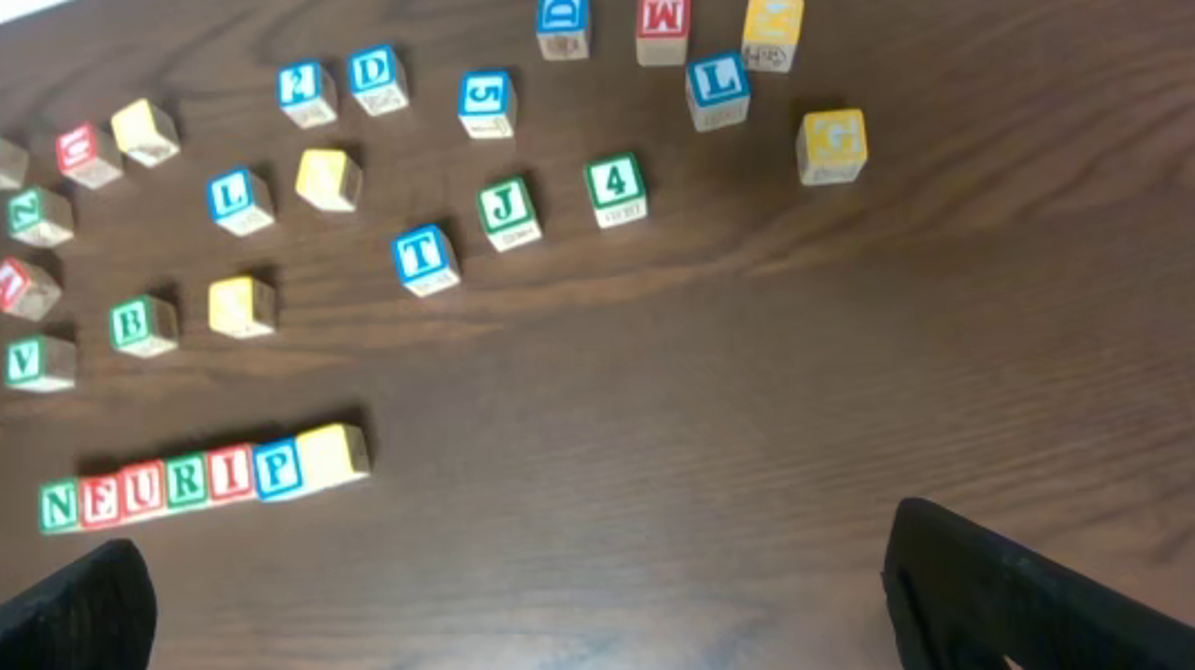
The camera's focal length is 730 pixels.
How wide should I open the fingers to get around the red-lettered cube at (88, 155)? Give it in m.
Best guess: 0.039m.
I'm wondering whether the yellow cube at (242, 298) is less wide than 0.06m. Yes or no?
Yes
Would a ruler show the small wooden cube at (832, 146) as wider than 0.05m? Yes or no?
No
